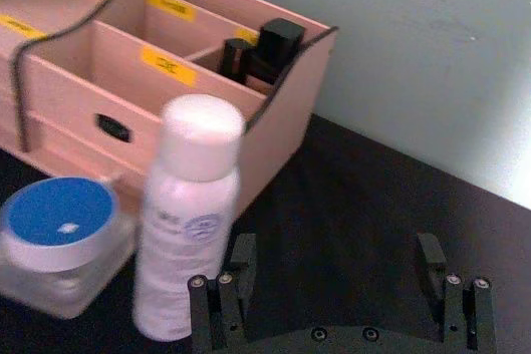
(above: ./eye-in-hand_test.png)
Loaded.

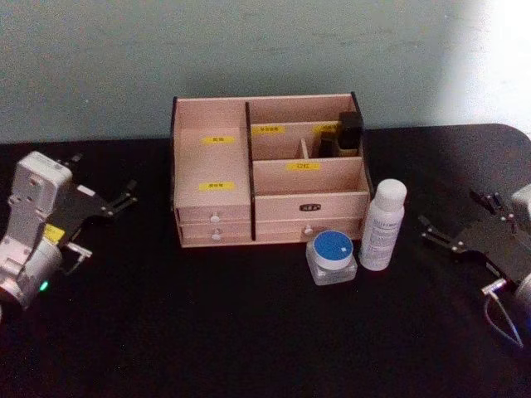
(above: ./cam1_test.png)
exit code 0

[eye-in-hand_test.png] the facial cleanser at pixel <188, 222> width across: 1.7 inches.
